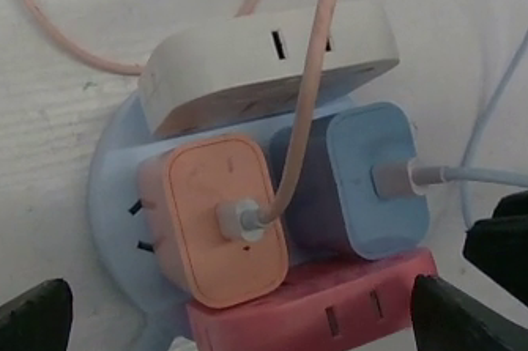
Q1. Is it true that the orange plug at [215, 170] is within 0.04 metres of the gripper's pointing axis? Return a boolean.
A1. True

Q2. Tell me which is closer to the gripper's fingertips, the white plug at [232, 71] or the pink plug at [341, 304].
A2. The pink plug

